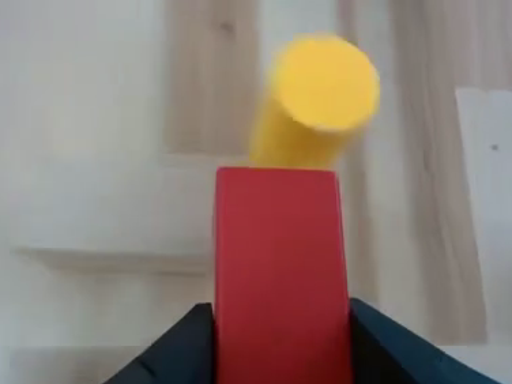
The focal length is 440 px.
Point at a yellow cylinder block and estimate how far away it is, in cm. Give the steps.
Position in the image: (316, 97)
Endpoints: (268, 93), (368, 121)
Apparent size = √((368 - 268)² + (121 - 93)²) = 104 px
True size ≈ 2.8 cm
Depth = focal length × true size / apparent size = 440 × 2.8 / 104 = 11.8 cm
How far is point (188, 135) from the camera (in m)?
0.176
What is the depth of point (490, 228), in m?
0.181
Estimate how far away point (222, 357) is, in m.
0.091
